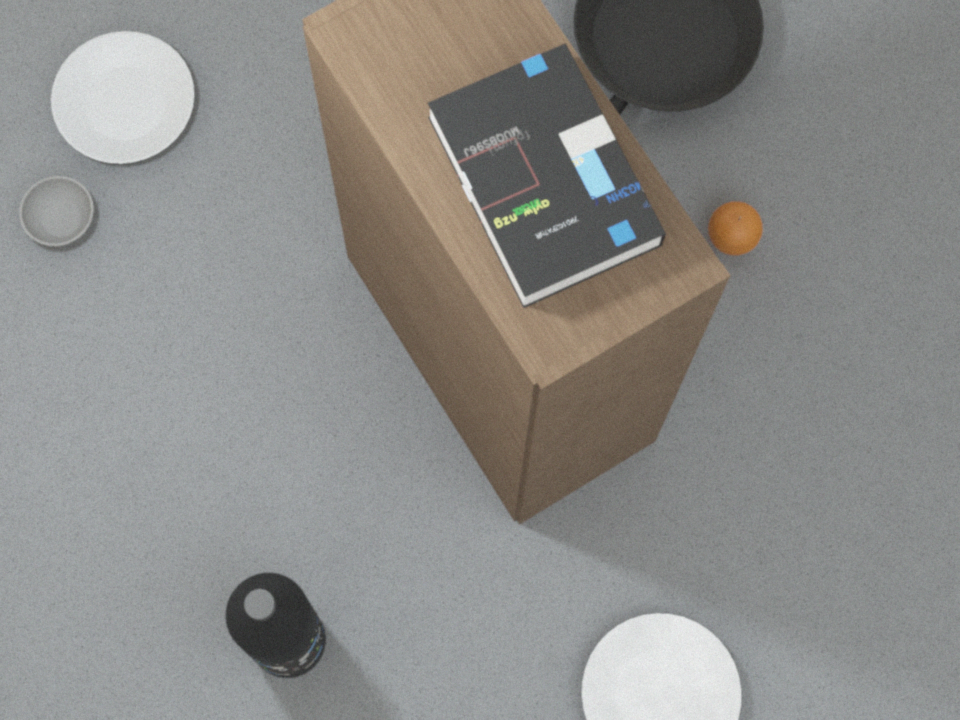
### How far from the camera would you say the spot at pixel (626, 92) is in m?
2.31 m

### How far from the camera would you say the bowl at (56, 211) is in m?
2.26 m

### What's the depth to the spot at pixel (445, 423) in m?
2.20 m

